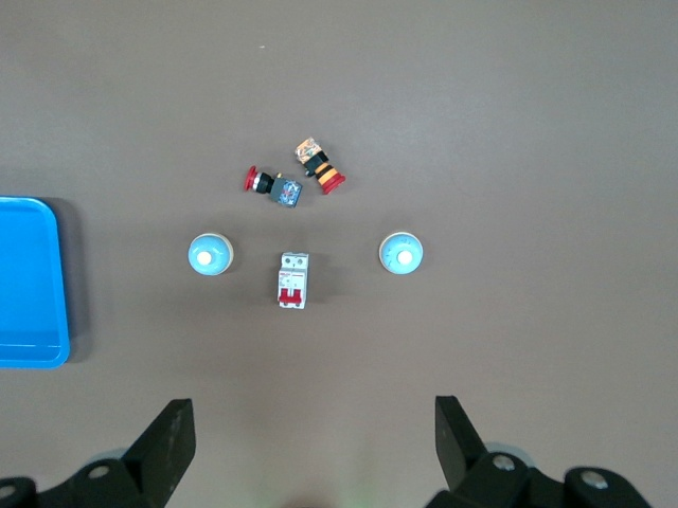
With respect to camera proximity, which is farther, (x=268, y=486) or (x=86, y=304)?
(x=268, y=486)

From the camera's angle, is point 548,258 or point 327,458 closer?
point 548,258

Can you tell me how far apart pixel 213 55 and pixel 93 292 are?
40.2 centimetres

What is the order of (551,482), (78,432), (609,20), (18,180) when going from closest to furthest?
(551,482)
(609,20)
(18,180)
(78,432)

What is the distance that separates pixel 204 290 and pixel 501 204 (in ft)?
1.538

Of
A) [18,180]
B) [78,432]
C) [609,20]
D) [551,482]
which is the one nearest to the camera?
[551,482]

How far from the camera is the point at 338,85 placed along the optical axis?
57.5 cm

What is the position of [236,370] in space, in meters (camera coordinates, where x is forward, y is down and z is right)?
(0.661, 0.187, -0.169)

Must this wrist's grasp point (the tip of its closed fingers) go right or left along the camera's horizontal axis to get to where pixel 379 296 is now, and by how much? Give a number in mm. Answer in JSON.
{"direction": "right", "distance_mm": 70}

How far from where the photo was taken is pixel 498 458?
104mm

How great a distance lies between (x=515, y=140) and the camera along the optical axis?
590 mm

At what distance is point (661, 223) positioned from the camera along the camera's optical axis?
61.3 centimetres

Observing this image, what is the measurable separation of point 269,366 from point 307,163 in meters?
0.327

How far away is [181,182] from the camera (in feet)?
1.974

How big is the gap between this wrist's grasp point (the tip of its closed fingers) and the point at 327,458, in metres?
0.602

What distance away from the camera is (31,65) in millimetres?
570

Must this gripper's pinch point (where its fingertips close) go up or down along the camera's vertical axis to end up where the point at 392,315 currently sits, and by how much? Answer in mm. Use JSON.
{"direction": "down", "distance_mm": 35}

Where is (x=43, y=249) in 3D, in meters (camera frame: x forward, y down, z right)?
(0.617, -0.010, -0.452)

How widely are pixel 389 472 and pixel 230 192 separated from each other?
1.756 feet

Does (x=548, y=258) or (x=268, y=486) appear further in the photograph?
(x=268, y=486)

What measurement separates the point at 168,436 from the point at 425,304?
1.789ft

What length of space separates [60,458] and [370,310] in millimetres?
588

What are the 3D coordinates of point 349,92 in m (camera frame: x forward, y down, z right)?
(0.577, -0.230, 0.011)

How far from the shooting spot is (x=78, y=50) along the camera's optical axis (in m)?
0.566

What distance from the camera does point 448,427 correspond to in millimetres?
128

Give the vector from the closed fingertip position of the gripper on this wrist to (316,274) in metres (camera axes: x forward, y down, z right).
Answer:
(0.467, -0.031, -0.028)

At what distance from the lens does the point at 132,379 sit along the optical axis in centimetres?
66.5
